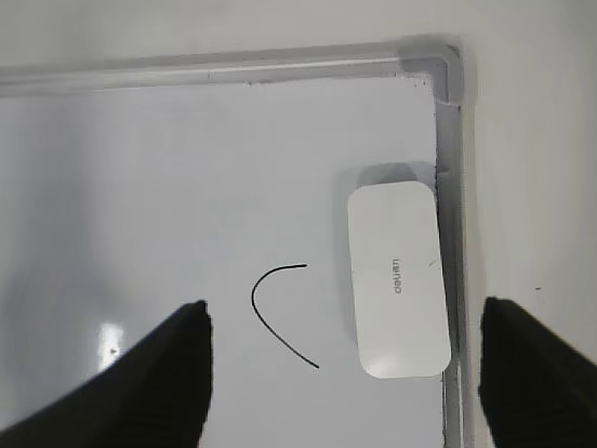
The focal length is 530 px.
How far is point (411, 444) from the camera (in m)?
0.388
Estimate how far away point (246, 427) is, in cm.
41.0
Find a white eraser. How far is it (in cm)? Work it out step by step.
Location: (402, 330)
Endpoints: (387, 184), (407, 377)
Apparent size = sqrt((407 - 387)^2 + (377 - 184)^2) = 194 px
True size ≈ 13.7 cm
Depth = focal length * true size / apparent size = 530 * 13.7 / 194 = 37.4 cm
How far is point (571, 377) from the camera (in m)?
0.085
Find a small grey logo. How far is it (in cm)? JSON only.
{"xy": [395, 262], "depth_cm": 38.3}
